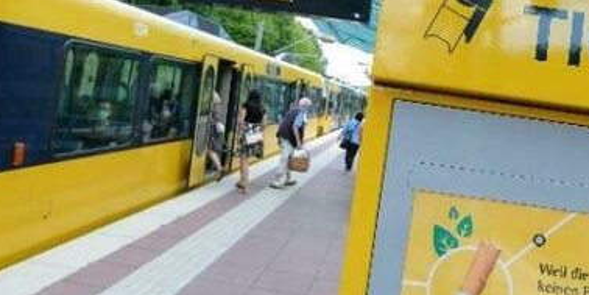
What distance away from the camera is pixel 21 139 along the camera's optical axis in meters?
6.20

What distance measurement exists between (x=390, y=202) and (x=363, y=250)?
12cm

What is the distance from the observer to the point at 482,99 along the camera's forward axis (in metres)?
1.68

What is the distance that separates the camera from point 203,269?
706 centimetres

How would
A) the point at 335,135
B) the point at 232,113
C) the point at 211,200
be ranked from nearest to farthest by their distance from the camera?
the point at 211,200 < the point at 232,113 < the point at 335,135

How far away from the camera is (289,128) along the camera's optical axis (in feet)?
42.6

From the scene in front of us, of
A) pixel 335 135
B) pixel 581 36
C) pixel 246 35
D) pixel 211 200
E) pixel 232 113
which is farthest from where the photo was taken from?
pixel 246 35

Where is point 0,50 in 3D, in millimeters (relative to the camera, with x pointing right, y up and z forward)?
(-2156, 717, 5618)

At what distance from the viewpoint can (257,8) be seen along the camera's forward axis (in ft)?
40.1

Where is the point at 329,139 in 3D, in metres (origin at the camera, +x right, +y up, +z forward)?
(1.41, 0.31, 29.40)

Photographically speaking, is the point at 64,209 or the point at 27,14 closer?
the point at 27,14

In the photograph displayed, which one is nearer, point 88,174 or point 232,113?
point 88,174

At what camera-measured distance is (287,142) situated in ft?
43.1

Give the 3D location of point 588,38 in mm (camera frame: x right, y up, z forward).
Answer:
(668, 247, 1620)

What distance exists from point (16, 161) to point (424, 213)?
513cm

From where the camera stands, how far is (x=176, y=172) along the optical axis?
36.4 ft

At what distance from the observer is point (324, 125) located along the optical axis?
104ft

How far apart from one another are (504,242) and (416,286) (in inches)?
8.8

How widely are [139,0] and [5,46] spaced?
2410 cm

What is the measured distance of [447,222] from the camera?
1.68 meters

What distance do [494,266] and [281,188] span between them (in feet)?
38.3

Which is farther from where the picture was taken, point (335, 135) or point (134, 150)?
point (335, 135)

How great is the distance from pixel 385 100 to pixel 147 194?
843 centimetres
